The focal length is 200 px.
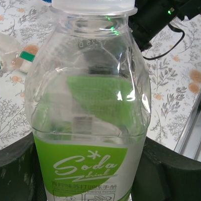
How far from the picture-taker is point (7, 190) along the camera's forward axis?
0.219 ft

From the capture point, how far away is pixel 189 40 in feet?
1.868

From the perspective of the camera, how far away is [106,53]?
8.3cm

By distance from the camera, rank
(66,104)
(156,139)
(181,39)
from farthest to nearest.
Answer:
(181,39), (156,139), (66,104)

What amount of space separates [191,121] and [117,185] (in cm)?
39.3

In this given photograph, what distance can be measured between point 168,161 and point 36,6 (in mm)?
544

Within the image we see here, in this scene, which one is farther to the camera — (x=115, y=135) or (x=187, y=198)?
(x=115, y=135)

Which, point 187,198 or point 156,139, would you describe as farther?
point 156,139

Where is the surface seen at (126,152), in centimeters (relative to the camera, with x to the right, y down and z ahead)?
(1.1, 2.4, 8.8)

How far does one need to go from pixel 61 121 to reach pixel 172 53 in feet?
1.671

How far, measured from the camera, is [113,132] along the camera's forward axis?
0.277 ft

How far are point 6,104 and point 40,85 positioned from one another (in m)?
0.319

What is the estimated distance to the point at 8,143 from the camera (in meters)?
0.331

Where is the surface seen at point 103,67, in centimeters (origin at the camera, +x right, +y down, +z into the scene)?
(0.1, -1.4, 8.2)

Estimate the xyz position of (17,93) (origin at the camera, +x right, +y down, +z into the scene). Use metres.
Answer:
(-0.167, -0.014, 0.379)

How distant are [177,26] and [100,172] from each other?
0.604m

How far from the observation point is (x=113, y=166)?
9.0 cm

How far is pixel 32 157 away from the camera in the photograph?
0.309 ft

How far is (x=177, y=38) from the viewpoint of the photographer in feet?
1.847

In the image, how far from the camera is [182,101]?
0.460 meters

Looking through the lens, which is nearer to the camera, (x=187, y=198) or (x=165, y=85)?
(x=187, y=198)

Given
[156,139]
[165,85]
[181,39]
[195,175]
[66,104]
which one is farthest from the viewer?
[181,39]

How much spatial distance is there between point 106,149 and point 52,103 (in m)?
0.031
